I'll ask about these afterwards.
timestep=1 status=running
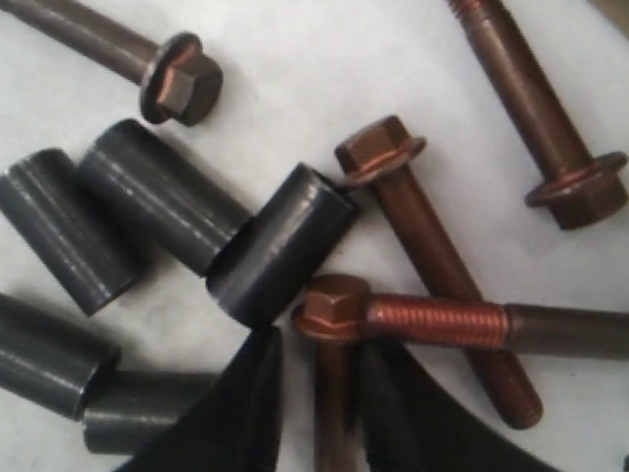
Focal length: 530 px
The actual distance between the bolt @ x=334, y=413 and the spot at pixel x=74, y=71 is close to 9.4 cm.
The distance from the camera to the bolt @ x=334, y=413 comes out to 11.5 cm.
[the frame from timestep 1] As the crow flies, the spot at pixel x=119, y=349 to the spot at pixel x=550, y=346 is 9.1 cm.
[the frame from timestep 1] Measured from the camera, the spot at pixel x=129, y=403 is 11.2 cm away.
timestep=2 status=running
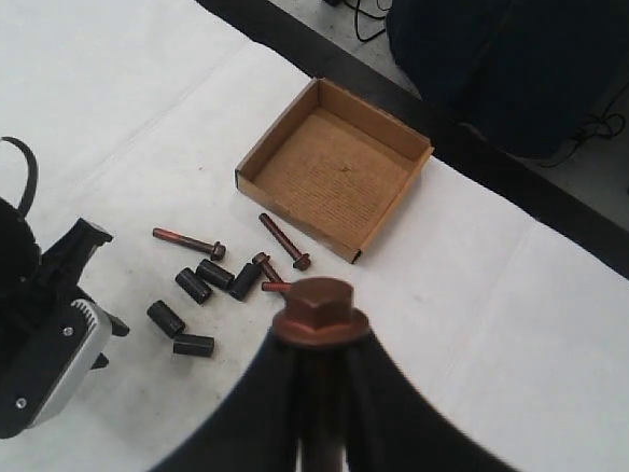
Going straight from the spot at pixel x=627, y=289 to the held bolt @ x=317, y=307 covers 56.4 cm.
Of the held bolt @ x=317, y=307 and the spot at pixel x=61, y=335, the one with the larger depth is the spot at pixel x=61, y=335.
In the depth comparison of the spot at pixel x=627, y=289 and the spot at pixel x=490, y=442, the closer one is the spot at pixel x=490, y=442.
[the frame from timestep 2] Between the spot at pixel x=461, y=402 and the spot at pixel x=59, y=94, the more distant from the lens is the spot at pixel x=59, y=94.
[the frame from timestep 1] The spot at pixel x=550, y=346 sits 10.5 cm from the camera.
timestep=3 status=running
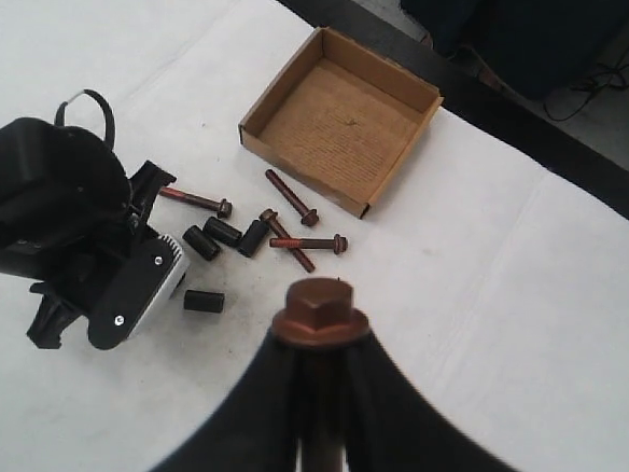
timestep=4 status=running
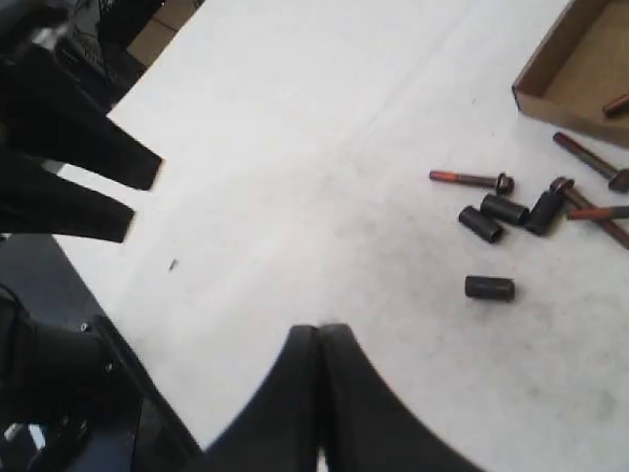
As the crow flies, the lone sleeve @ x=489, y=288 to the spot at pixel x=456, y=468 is 35.7 cm.
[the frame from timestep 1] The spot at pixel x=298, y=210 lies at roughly 10.3 cm from the camera.
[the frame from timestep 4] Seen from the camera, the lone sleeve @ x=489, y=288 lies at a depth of 40.5 cm.
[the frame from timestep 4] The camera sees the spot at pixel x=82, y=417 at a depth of 54.9 cm.
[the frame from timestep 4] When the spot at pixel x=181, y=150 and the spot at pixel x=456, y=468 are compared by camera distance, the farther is the spot at pixel x=181, y=150.
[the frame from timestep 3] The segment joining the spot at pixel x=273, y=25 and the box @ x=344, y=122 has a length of 14.8 cm.
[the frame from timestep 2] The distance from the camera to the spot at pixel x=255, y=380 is 9.2 cm.
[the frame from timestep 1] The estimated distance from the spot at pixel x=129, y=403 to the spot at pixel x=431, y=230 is 7.2 cm.
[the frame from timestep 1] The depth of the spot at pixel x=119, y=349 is 11.9 cm.
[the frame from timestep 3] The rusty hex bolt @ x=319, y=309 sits 10.4 cm from the camera.
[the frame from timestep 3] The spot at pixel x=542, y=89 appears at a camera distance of 126.7 cm.
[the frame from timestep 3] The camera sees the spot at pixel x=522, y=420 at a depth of 47.9 cm.
